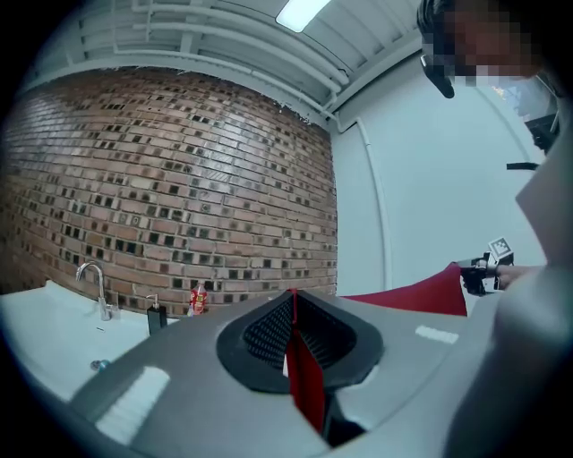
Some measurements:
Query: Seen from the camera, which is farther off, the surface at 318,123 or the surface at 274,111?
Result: I'd go with the surface at 318,123.
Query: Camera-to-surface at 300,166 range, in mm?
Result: Around 954 mm.
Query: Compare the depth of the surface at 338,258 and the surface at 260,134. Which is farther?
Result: It would be the surface at 338,258.
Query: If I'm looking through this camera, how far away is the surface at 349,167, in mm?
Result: About 1027 mm from the camera.
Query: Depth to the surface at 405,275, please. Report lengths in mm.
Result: The camera is 587 mm from the surface at 405,275.
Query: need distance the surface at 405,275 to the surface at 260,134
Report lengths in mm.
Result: I'd say 1249 mm.
